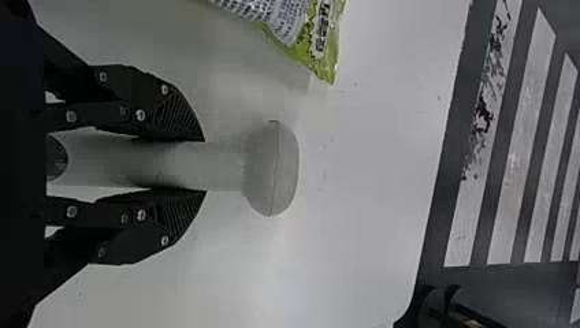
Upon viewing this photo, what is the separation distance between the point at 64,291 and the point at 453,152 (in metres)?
2.136

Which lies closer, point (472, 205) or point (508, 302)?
point (472, 205)

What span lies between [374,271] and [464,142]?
6.490 feet

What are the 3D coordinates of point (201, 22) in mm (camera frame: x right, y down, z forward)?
(-69, -105, 220)

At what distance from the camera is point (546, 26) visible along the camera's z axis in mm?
2683

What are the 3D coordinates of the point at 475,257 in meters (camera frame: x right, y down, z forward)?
(1.427, 0.751, 2.329)

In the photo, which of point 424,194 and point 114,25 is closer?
point 114,25

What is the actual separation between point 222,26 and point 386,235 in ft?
1.004

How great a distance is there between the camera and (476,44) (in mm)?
1975

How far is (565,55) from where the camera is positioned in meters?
3.084

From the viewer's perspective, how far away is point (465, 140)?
6.646 feet

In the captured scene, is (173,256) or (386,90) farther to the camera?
(386,90)

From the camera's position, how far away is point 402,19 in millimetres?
354

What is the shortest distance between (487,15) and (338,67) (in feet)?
7.664

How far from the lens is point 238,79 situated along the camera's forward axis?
0.793 feet

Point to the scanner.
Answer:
(270, 168)

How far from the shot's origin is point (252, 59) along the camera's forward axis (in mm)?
247

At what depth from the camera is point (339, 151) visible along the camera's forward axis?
1.035 feet
